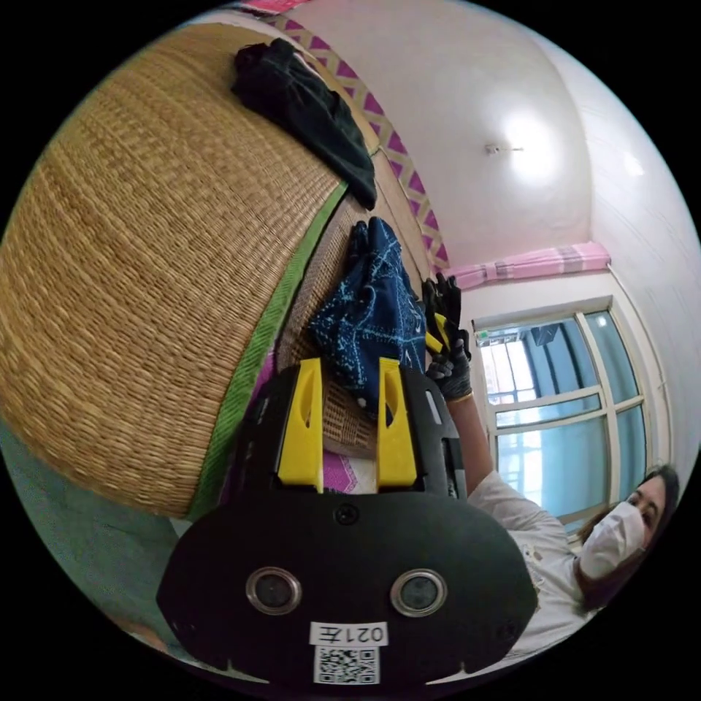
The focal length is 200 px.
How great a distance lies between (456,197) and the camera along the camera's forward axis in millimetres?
1399

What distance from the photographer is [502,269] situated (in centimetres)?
164.4

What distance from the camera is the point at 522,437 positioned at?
126.3 cm
